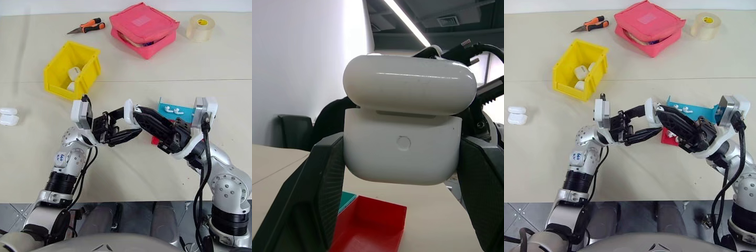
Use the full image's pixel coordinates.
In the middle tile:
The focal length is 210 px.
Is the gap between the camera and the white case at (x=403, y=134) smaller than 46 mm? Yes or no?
No.
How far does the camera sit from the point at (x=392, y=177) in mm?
86 mm.
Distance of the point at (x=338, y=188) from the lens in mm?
83 mm.
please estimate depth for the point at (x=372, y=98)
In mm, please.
77 mm.
